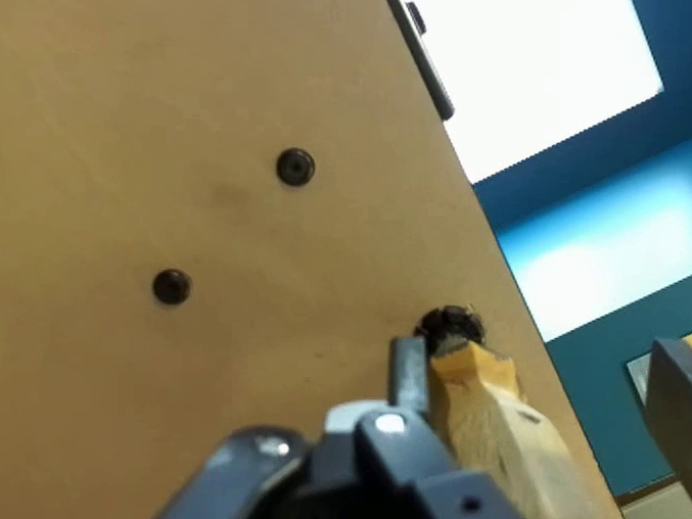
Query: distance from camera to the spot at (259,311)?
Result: 30.1 centimeters.
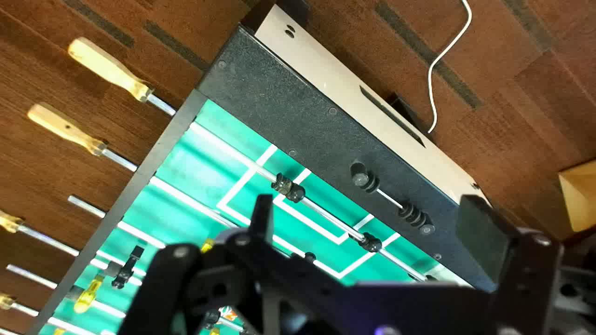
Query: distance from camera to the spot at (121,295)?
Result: 93.4 centimeters.
